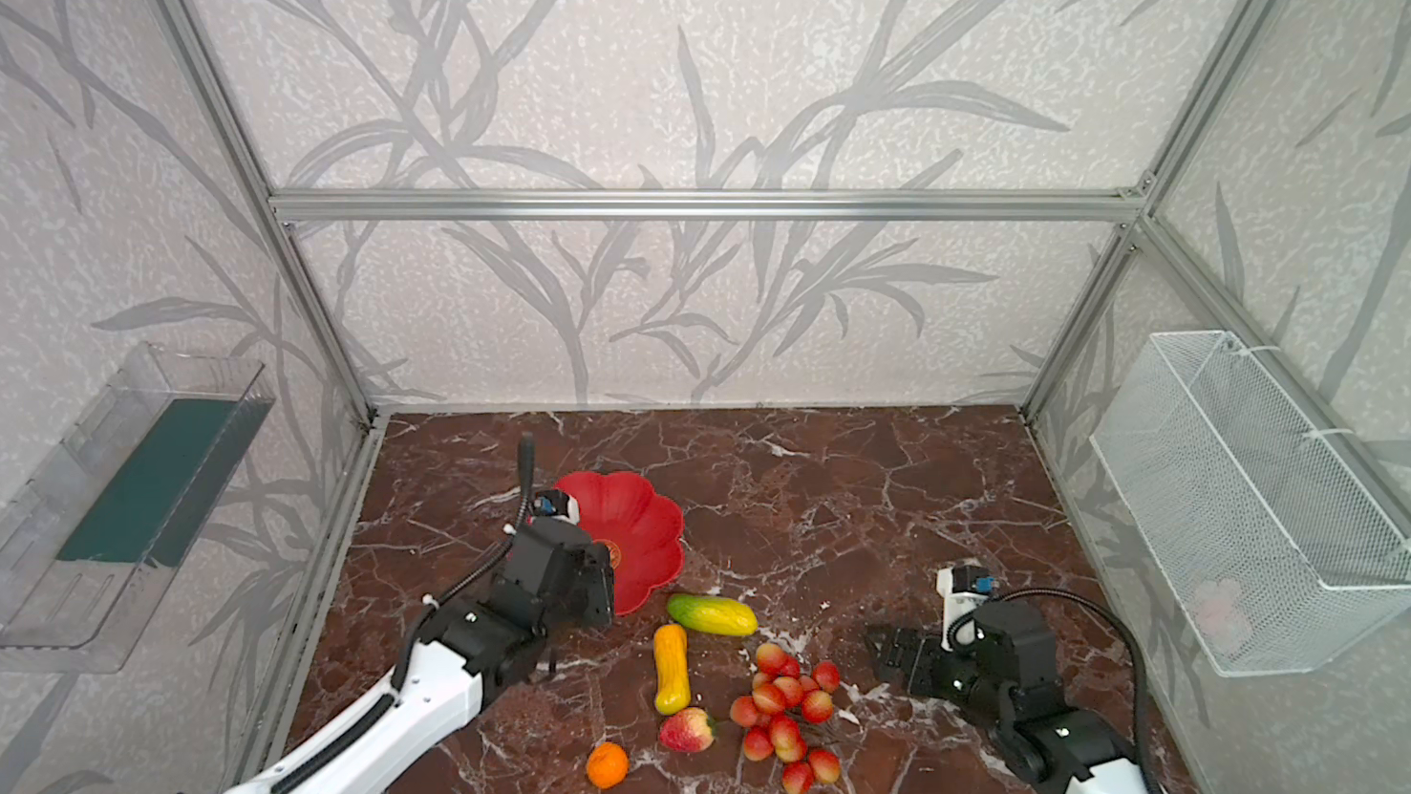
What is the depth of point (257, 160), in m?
0.907
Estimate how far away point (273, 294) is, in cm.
101.4
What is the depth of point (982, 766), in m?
0.857
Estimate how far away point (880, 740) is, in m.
0.880
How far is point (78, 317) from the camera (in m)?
0.680
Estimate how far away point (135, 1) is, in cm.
74.5
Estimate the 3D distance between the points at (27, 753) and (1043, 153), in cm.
131.9
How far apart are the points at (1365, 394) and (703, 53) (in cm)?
78.6
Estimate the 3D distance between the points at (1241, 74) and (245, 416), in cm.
119.2
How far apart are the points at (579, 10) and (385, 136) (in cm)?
29.8
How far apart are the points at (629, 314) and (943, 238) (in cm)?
48.8
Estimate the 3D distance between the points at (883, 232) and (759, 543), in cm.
49.3
